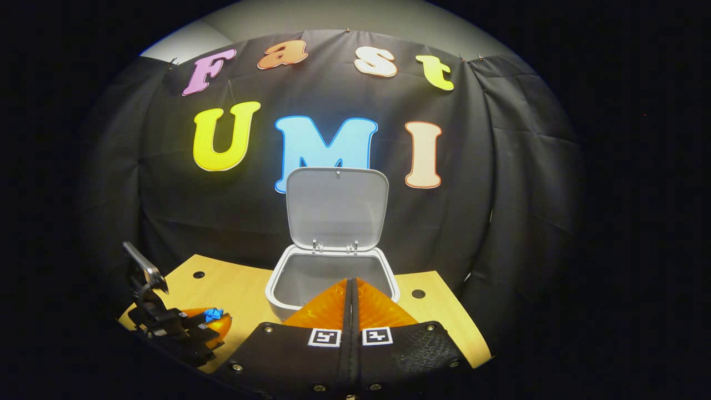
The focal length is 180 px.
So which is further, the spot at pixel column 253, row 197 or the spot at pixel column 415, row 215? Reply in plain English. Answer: The spot at pixel column 415, row 215, it's more distant.
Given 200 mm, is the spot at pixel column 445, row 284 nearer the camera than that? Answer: no
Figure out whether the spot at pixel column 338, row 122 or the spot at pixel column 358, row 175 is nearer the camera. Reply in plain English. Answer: The spot at pixel column 358, row 175 is nearer the lens.
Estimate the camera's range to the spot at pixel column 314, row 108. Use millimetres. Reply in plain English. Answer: 511 mm from the camera.
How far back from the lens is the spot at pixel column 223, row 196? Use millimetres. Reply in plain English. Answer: Looks like 528 mm.
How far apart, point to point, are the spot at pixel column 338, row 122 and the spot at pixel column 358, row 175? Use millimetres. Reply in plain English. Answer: They're about 335 mm apart.
